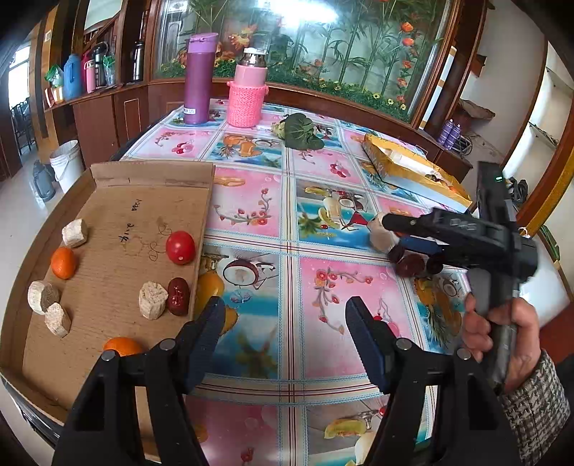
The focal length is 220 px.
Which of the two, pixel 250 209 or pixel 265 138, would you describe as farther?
pixel 265 138

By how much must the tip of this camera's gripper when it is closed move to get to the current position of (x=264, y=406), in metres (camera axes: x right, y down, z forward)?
(-0.016, 0.089, 0.000)

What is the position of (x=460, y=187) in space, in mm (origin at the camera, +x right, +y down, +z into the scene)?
(487, -151, 461)

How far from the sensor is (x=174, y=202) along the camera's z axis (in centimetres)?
24.6

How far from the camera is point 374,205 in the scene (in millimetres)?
336

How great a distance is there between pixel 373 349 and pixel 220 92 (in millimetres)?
1389

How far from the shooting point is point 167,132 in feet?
1.242

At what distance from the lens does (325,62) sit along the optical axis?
0.997m

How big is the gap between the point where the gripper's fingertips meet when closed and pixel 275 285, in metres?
0.077

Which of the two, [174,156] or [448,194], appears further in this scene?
[448,194]

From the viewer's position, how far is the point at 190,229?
223 millimetres

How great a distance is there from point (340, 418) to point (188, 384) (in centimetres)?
14.0

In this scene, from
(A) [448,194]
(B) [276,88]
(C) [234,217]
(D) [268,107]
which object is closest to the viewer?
(C) [234,217]

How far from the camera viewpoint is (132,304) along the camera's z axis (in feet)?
0.502

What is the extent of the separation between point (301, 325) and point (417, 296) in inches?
6.14

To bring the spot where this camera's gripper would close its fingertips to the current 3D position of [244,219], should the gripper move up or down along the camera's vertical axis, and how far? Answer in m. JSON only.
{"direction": "up", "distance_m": 0.060}

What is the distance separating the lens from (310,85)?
1.088m

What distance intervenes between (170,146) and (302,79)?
3.714 feet

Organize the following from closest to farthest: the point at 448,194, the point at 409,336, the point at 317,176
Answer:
the point at 409,336
the point at 317,176
the point at 448,194

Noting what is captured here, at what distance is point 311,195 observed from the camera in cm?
31.6

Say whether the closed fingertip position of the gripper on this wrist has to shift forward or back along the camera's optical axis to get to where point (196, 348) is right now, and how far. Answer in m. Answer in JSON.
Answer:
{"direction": "back", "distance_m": 0.056}

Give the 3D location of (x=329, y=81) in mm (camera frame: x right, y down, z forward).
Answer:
(268, -984, 1079)

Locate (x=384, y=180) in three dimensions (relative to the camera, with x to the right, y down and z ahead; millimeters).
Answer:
(199, -123, 403)

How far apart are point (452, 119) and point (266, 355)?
6.039 ft

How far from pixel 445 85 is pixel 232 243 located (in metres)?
1.886

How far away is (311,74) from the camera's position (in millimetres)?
1054
